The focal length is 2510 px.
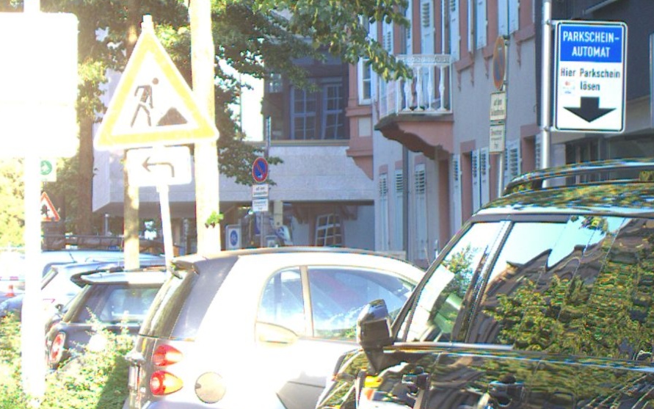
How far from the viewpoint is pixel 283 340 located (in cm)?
1298

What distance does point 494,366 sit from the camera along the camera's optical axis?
7650 millimetres

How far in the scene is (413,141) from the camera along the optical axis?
4733cm

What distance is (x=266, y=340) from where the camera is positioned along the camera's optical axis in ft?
42.6

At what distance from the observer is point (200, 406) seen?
1290 centimetres

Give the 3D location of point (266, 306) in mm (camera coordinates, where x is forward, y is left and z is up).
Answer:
(13056, 313, -526)

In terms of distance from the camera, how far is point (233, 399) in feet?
42.3

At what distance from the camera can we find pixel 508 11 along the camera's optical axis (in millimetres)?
36600

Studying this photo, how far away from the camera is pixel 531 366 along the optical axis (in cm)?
755

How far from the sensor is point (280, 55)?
43659mm
